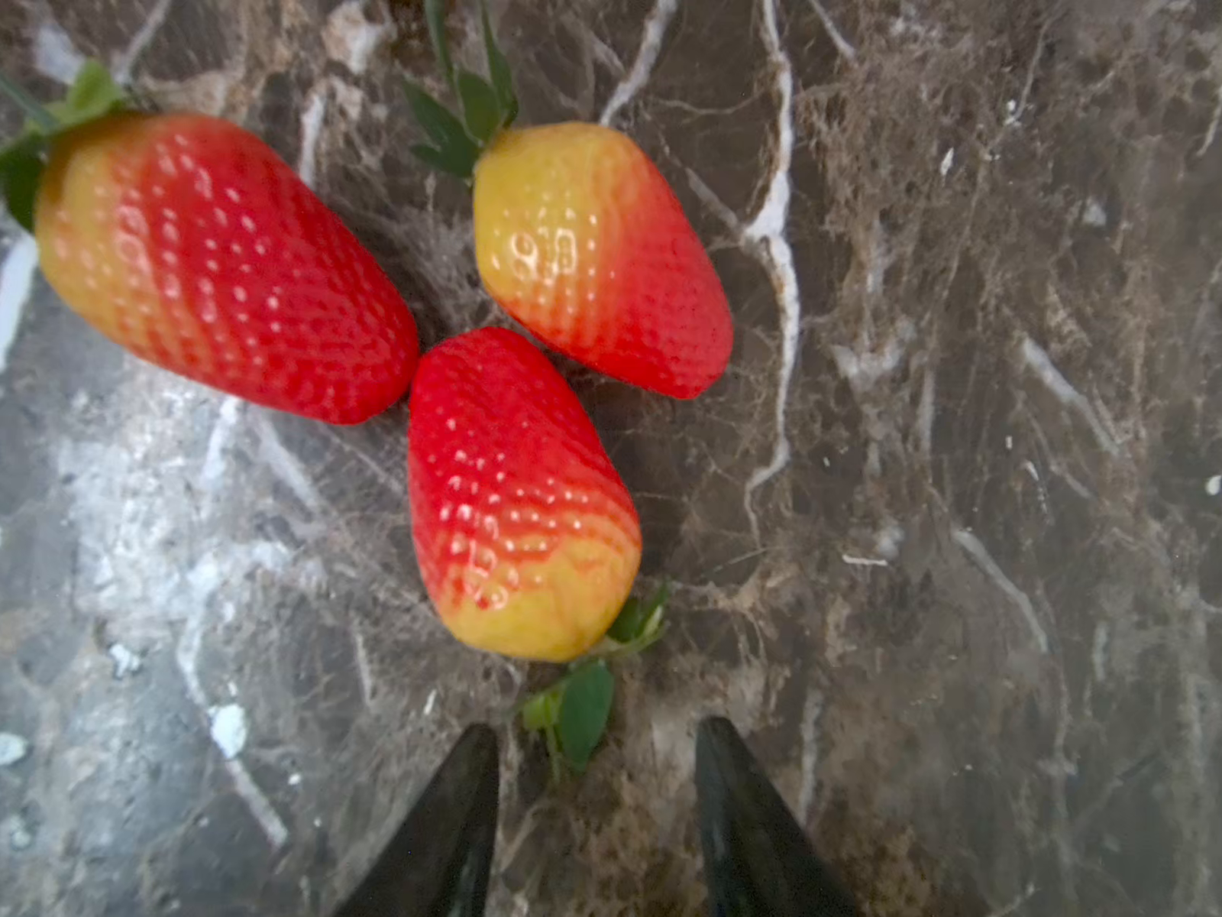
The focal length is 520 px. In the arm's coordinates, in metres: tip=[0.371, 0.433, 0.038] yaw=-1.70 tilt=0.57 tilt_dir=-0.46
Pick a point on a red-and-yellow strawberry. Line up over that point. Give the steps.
Red-and-yellow strawberry: at (197, 253)
Where the gripper would land: (572, 702)
Error right in the picture ≈ -0.063 m
Error up in the picture ≈ 0.078 m
Picture right, in the arm's axes = (cos(yaw), sin(yaw)) = (cos(-1.70), sin(-1.70)) = (-0.129, -0.992)
Picture up, in the arm's axes = (-sin(yaw), cos(yaw)) = (0.992, -0.129)
Move = error right * picture right + error up * picture up = -0.063 * (-0.129, -0.992) + 0.078 * (0.992, -0.129) = (0.086, 0.052) m
Target = tip + move = (0.371, 0.433) + (0.086, 0.052) = (0.457, 0.485) m
Length of the move = sqrt(0.086^2 + 0.052^2) = 0.100 m
Lined up already (within 0.02 m)? 0.100 >= 0.02, so no
